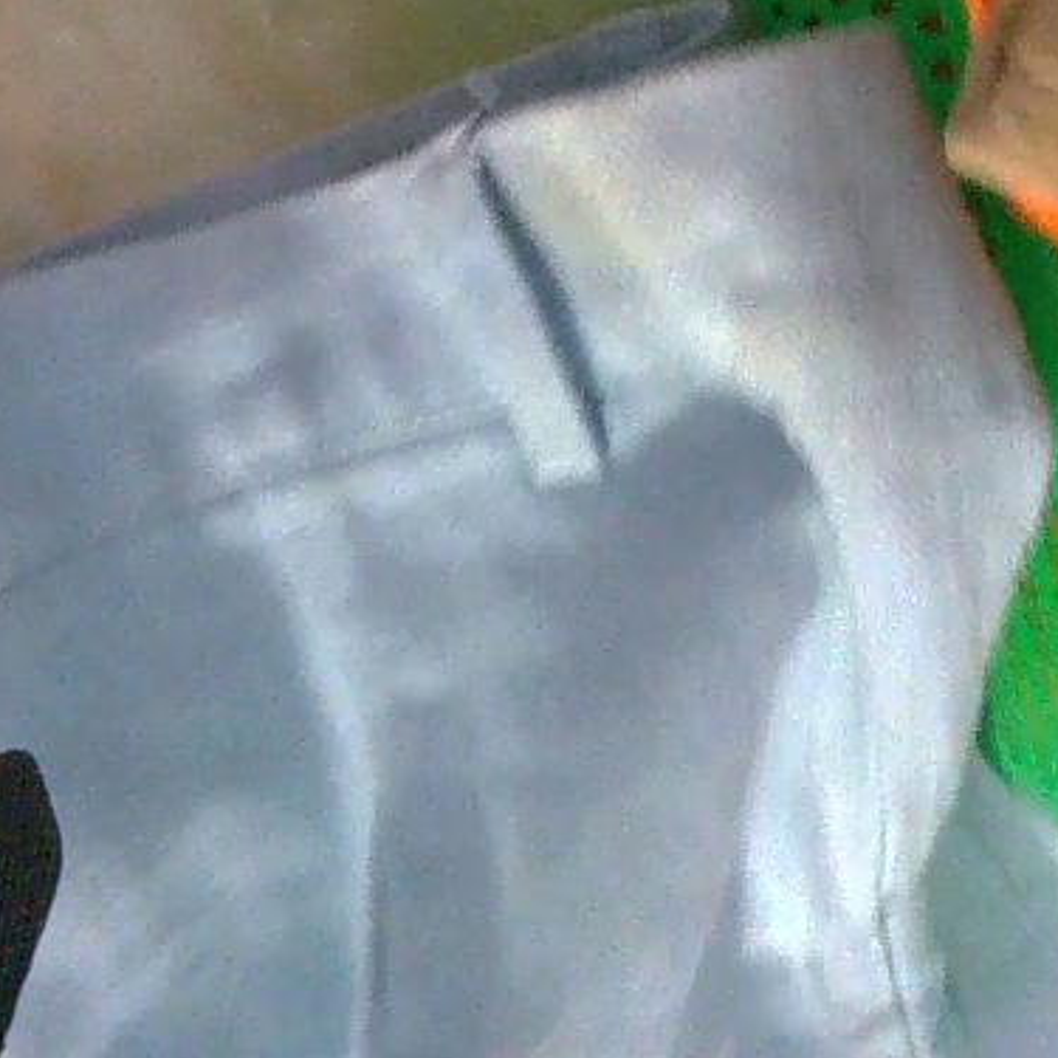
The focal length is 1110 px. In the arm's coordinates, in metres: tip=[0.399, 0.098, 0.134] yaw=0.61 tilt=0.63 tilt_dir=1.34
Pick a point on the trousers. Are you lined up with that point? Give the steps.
Trousers: at (379, 574)
Spot straight below the gripper: (313, 534)
Error right in the image ≈ 0.011 m
Error up in the image ≈ -0.007 m
Image right, in the arm's axes = (cos(yaw), sin(yaw)) = (cos(0.61), sin(0.61)) = (0.820, 0.573)
Image up, in the arm's axes = (-sin(yaw), cos(yaw)) = (-0.573, 0.820)
Move = error right × image right + error up × image up = 0.011 × (0.820, 0.573) + (-0.007) × (-0.573, 0.820) = (0.013, 0.001) m
Goal = tip + move = (0.399, 0.098) + (0.013, 0.001) = (0.412, 0.099) m
Length of the move = √(0.013² + 0.001²) = 0.013 m
Lined up (within 0.02 m)? 0.013 < 0.02, so yes
